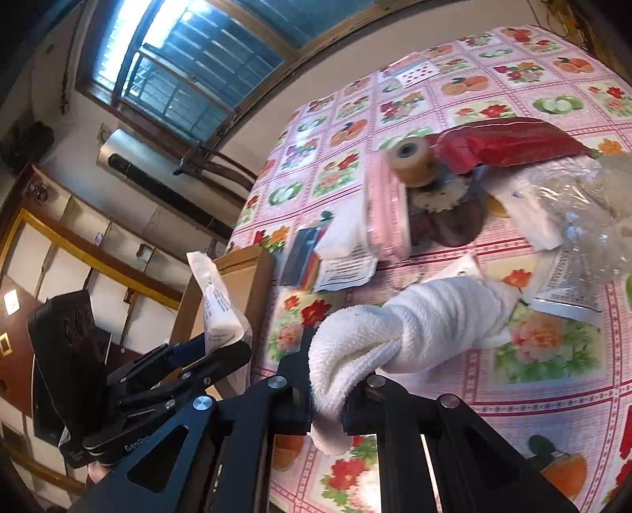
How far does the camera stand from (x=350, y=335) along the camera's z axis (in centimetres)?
8.9

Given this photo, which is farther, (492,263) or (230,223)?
(230,223)

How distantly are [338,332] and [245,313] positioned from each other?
0.717 feet

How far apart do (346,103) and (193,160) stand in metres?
1.060

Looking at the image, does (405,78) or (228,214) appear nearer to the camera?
(405,78)

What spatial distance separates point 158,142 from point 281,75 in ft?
4.042

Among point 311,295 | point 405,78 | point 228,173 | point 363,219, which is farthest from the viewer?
point 228,173

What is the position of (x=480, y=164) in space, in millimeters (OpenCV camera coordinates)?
(111, -75, 131)

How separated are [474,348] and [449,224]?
91 millimetres

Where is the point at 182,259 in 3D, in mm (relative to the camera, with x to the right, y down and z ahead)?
(-1210, -103, 1859)

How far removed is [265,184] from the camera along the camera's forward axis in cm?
50.0

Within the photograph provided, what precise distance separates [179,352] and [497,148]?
297 mm

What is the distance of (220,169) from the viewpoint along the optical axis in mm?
1269

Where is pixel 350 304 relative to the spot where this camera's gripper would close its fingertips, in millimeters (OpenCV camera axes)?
(27, -5, 106)

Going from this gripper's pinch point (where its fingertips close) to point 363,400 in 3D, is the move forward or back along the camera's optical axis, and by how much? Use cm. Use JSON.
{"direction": "back", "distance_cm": 5.3}

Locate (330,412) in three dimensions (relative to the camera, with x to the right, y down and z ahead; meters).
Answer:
(0.003, 0.049, 0.075)

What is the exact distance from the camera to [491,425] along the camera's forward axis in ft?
0.342

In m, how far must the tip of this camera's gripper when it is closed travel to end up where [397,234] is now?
0.090

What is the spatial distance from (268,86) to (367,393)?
1.716 m

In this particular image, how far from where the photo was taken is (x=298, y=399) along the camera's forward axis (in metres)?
0.074

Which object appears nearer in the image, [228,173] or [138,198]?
[228,173]

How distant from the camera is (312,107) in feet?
1.931

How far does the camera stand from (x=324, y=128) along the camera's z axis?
19.11 inches

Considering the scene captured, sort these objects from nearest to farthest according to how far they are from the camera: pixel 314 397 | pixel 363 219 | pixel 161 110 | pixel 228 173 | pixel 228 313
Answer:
pixel 314 397, pixel 228 313, pixel 363 219, pixel 228 173, pixel 161 110

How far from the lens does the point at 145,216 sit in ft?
5.511

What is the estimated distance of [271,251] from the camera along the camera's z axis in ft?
1.253

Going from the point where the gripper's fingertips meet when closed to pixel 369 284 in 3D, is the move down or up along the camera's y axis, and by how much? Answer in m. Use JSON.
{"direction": "up", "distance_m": 0.024}
